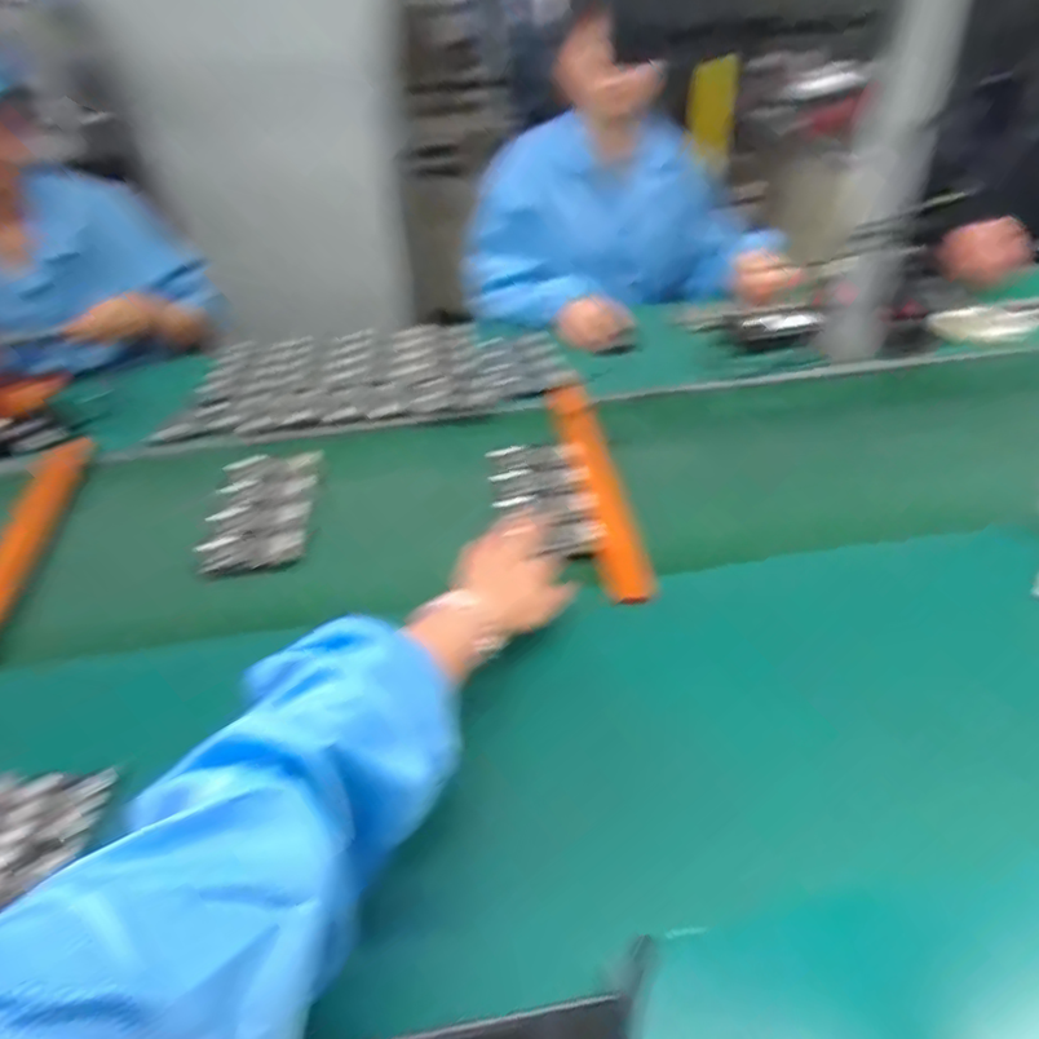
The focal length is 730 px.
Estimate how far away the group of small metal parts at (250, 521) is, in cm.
84.9
